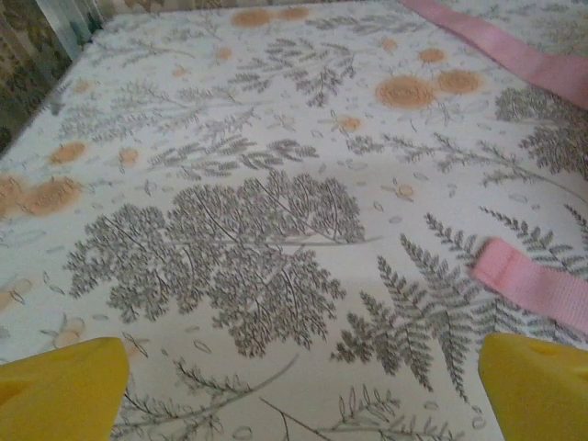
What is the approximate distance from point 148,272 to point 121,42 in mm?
263

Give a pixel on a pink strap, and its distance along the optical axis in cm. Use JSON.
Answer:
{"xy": [537, 292], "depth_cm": 15.6}

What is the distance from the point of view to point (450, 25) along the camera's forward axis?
30.0 centimetres

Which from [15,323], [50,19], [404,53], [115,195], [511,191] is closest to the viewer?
[15,323]

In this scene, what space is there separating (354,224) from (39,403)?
5.82 inches

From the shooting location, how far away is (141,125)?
25.2cm

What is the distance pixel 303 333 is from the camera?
0.508 ft

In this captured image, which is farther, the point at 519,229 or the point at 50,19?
the point at 50,19

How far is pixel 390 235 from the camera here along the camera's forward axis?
182 mm

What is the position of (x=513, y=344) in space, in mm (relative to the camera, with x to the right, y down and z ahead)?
(50, 28, 82)

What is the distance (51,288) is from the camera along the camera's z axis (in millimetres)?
177

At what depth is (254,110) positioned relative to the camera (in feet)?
0.830

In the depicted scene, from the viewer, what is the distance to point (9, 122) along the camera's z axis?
327 mm

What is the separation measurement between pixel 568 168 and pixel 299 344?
17.9cm

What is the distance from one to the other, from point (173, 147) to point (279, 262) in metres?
0.116

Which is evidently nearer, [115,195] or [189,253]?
[189,253]

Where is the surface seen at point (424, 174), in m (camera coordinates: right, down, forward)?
(0.073, -0.027, 0.205)

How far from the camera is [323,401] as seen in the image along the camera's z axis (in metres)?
0.138
